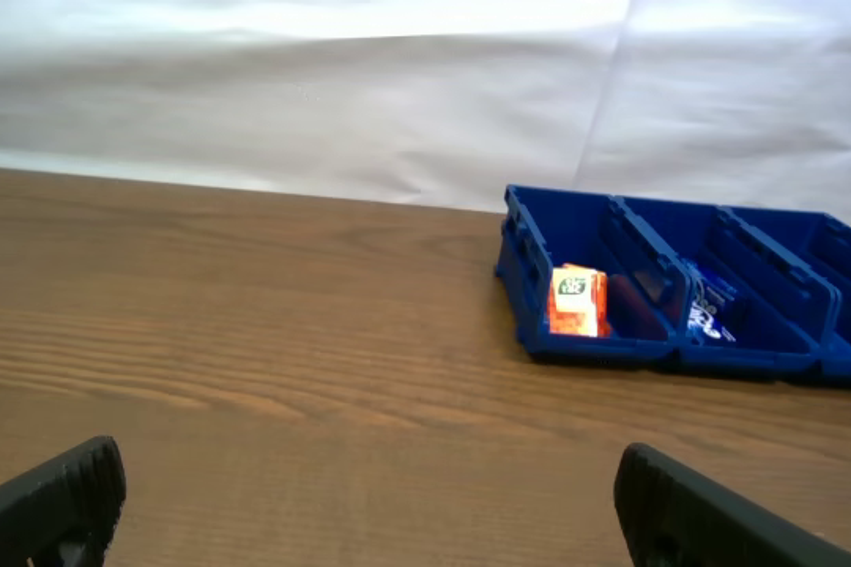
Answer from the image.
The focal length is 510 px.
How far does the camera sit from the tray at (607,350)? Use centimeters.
Looks like 36.0 cm.
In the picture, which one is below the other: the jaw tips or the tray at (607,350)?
In the picture, the jaw tips are below the tray at (607,350).
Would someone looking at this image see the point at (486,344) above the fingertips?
Yes.
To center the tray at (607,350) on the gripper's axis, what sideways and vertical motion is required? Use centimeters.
It's 16.0 cm to the right and 12.8 cm down.
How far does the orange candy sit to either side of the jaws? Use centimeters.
14.5 cm to the right, roughly.
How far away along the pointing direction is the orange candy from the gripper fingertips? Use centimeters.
Looks like 27.1 cm.
